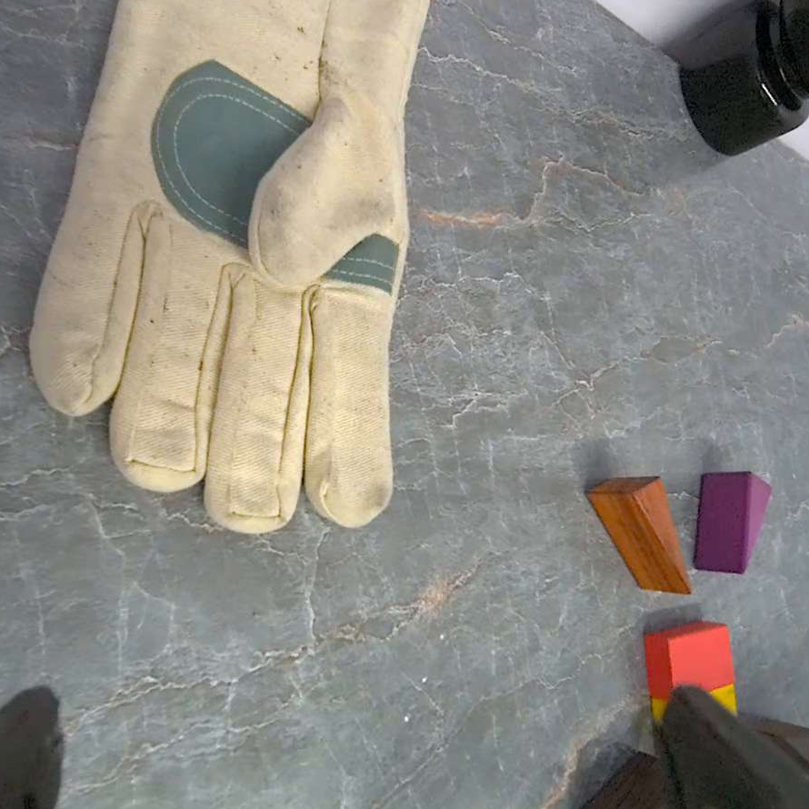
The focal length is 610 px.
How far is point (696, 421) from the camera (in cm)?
39.9
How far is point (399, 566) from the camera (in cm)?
26.2
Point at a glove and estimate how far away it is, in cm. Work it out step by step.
Position in the image: (223, 275)
Endpoints: (75, 174), (405, 199)
Size in the image = √((405 - 75)² + (199 - 174)²) = 331 px
True size ≈ 13.2 cm
Depth = focal length · true size / size in the image = 610 · 13.2 / 331 = 24.3 cm
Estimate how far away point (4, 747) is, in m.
0.082
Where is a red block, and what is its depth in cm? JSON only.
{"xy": [689, 658], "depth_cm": 33.3}
